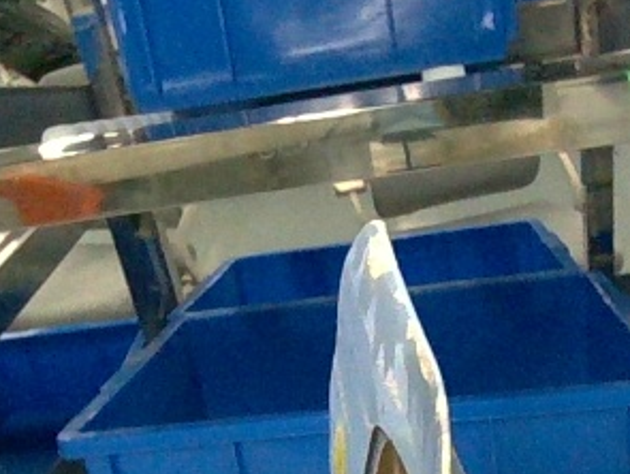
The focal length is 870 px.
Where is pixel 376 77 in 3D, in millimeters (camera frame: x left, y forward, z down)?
(-52, 731, -129)

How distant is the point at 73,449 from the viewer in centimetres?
64.5

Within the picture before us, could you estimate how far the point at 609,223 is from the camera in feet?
3.858

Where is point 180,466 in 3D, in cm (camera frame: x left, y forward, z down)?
(10.1, 63.6, 17.3)

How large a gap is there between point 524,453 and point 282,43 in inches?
14.98

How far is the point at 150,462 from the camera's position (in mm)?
638

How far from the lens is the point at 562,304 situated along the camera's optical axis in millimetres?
906

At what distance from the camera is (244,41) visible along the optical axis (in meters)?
0.733

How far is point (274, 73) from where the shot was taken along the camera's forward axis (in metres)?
0.736

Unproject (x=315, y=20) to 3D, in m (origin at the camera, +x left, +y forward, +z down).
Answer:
(-0.001, 0.724, -0.173)

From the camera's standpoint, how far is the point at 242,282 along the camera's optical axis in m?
1.256

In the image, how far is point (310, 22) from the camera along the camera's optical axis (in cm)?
72.3

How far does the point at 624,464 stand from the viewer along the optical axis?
0.597 metres
